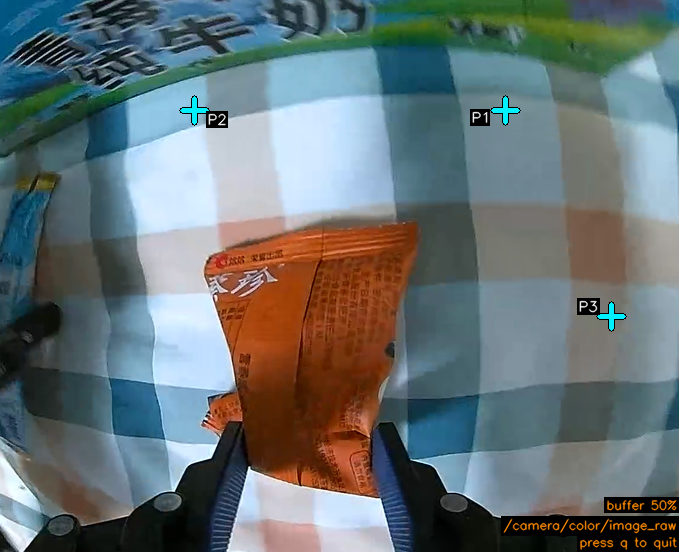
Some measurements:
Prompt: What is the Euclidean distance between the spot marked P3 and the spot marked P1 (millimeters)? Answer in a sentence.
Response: A string stretched from the spot marked P3 to the spot marked P1 would measure 92mm.

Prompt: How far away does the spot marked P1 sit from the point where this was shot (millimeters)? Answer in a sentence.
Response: The spot marked P1 lies at roughly 123mm from the camera.

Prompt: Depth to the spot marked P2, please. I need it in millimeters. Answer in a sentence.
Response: The spot marked P2 appears at a camera distance of 139mm.

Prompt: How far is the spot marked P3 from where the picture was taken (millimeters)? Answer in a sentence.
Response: The distance between the camera and the spot marked P3 comes out to 123mm.

